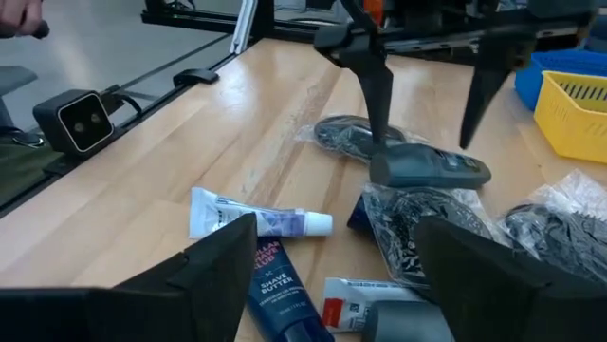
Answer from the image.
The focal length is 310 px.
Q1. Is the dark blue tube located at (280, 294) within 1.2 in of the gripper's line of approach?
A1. No.

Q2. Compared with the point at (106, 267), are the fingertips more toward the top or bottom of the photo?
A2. Top.

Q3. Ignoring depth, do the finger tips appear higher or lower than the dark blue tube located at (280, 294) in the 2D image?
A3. Higher.

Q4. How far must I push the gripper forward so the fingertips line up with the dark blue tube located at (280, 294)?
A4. 3.1 cm.

